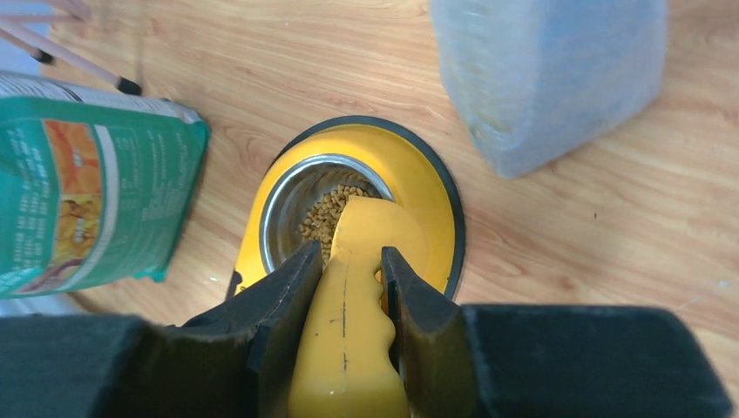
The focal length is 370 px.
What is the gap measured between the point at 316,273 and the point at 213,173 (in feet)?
1.14

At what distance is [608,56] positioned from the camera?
0.15m

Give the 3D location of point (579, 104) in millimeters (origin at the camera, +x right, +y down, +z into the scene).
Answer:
(104, -50, 181)

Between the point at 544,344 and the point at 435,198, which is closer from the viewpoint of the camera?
the point at 544,344

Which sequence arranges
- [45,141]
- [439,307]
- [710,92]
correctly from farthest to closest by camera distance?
1. [45,141]
2. [710,92]
3. [439,307]

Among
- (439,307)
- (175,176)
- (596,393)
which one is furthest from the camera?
(175,176)

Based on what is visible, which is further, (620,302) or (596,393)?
(620,302)

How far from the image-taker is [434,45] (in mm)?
312

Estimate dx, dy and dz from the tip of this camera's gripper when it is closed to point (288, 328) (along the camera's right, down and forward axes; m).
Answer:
(-0.012, 0.010, -0.065)

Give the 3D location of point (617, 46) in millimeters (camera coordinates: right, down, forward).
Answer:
(98, -62, 144)

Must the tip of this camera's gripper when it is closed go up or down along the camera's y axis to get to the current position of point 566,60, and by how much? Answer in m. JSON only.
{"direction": "up", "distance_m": 0.073}

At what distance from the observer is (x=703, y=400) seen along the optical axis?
2.9cm

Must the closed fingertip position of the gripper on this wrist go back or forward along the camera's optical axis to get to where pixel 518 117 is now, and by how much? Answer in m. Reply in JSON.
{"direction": "forward", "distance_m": 0.029}

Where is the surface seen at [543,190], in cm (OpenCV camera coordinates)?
(12.9, -1.2, 27.1)

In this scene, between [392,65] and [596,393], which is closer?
[596,393]

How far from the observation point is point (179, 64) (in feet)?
1.52

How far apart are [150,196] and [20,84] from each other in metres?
0.13

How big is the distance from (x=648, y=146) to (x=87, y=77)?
2.304 ft

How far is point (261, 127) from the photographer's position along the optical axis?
1.305 ft

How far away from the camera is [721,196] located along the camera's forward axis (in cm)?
22.6

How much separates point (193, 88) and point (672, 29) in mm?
457

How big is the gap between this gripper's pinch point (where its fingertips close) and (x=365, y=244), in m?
0.007

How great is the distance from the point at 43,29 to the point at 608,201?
857 mm

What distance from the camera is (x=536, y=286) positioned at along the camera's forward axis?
272 mm

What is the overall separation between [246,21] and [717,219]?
0.45 m

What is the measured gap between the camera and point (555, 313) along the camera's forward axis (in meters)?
0.03

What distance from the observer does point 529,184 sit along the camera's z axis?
27.6 cm
